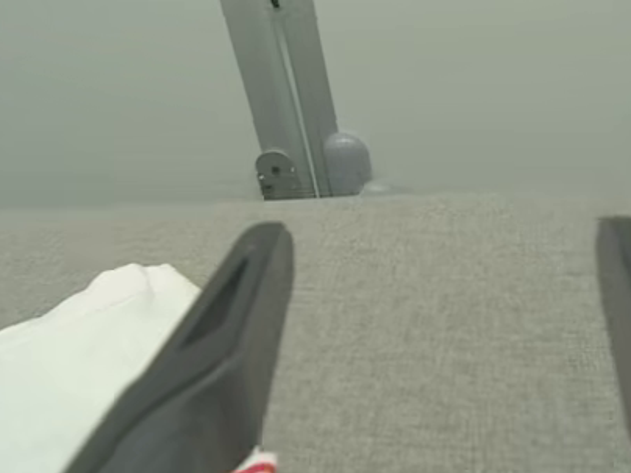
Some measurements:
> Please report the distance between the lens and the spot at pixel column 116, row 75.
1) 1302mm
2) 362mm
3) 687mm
3) 687mm
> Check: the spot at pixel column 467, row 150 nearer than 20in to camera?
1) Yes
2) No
2) No
